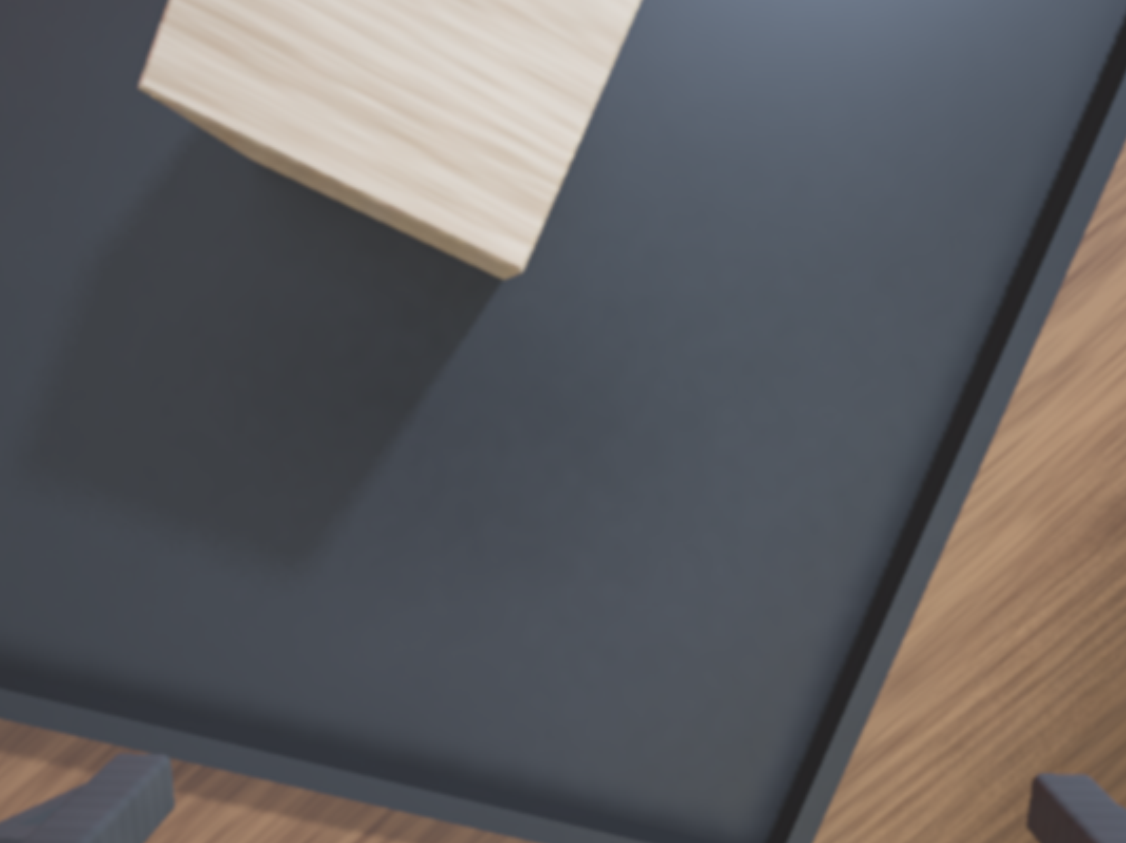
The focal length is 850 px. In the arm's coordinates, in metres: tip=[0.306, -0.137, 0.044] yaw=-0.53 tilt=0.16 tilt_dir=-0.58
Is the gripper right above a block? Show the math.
Block: pixel (401, 93)
Spot straight below the gripper: (538, 566)
Error right in the picture ≈ -0.023 m
Error up in the picture ≈ 0.085 m
Picture right, in the arm's axes = (cos(yaw), sin(yaw)) = (cos(-0.53), sin(-0.53)) = (0.863, -0.506)
Picture up, in the arm's axes = (-sin(yaw), cos(yaw)) = (0.506, 0.863)
Move = error right * picture right + error up * picture up = -0.023 * (0.863, -0.506) + 0.085 * (0.506, 0.863) = (0.023, 0.085) m
Target = tip + move = (0.306, -0.137) + (0.023, 0.085) = (0.329, -0.052) m
Distance to move = sqrt(0.023^2 + 0.085^2) = 0.088 m
Lined up (within 0.02 m)? 0.088 >= 0.02, so no
